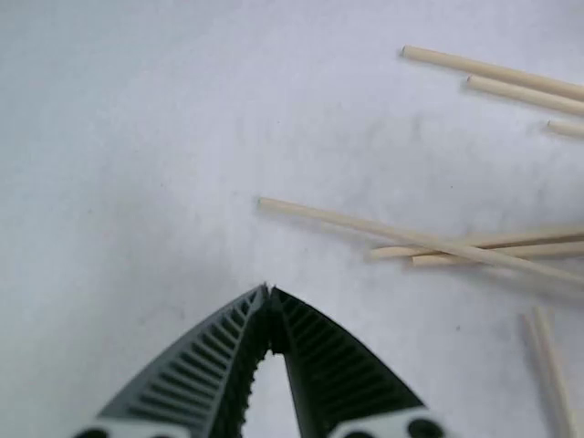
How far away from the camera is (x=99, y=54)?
225 mm

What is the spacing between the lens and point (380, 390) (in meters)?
0.09

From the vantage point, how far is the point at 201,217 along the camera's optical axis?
192 mm

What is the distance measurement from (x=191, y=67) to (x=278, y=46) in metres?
0.05

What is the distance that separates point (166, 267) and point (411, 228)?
0.368 ft

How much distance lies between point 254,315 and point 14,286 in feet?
0.47

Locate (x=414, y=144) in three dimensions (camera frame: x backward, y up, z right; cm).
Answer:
(-19.3, 3.2, 6.1)

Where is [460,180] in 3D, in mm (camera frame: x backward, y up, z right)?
(-186, 15, 80)

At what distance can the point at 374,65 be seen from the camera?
0.20 m

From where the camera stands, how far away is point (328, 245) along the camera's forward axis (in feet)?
0.61

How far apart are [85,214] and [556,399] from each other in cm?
21.6

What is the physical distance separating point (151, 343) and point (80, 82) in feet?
0.47

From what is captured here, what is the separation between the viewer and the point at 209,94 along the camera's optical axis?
0.21 meters

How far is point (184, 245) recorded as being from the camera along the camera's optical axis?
193 mm

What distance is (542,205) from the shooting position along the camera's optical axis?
179 mm

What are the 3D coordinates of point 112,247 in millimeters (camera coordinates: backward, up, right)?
(-194, -16, -79)

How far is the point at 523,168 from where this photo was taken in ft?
0.60

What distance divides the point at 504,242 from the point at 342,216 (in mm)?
68

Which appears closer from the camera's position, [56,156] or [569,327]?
[569,327]
